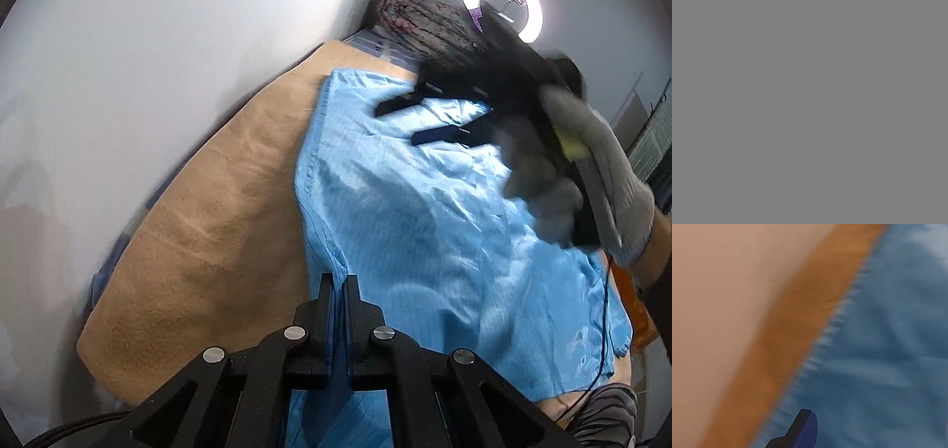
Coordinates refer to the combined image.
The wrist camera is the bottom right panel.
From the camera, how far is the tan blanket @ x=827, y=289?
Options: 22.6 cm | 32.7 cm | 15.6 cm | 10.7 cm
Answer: 22.6 cm
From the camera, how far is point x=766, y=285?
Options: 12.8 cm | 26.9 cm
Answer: 26.9 cm
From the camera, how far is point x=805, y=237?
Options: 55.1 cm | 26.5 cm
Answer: 26.5 cm
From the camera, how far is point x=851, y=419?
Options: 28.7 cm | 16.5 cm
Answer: 16.5 cm
